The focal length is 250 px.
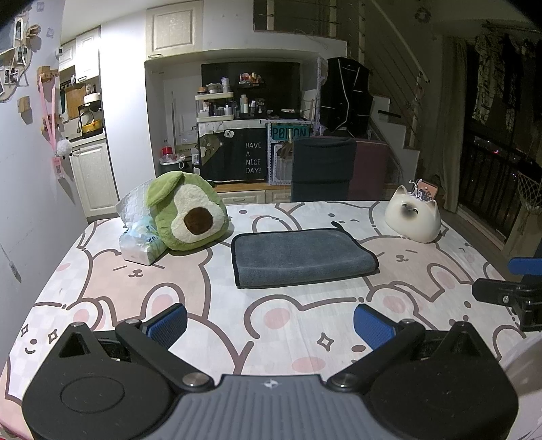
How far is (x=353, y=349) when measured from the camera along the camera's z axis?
0.36 meters

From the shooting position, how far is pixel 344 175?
1402mm

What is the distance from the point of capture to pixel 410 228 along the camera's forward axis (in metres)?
0.61

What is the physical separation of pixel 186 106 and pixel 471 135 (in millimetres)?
3218

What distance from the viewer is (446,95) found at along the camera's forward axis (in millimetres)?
2082

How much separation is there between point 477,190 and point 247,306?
10.436 ft

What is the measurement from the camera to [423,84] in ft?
5.80

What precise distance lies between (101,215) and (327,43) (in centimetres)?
265.8

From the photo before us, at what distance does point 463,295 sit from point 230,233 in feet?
1.93

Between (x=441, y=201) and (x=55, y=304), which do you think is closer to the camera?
(x=55, y=304)

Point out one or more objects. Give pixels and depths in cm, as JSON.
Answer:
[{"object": "avocado plush", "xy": [188, 213], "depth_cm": 53.7}, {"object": "pink rabbit-print cloth", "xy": [136, 288], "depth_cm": 46.2}, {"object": "white cat-shaped ceramic", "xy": [413, 217], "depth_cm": 59.2}, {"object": "grey towel", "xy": [301, 257], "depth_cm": 53.9}, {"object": "dark chair", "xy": [322, 169], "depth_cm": 135.0}, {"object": "tissue pack", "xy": [142, 240], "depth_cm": 49.8}]

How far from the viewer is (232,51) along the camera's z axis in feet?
5.24

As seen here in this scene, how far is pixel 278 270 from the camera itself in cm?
48.0

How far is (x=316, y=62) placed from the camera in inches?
65.92

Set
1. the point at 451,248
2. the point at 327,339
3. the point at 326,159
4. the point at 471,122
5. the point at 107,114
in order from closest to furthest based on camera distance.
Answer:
the point at 327,339, the point at 451,248, the point at 326,159, the point at 107,114, the point at 471,122

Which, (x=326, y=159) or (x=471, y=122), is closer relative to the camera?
(x=326, y=159)

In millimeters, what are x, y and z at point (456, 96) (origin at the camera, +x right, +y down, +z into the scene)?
(2184, -1763, 1953)

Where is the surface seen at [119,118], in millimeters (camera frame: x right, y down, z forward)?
(-1277, -1094, 1668)
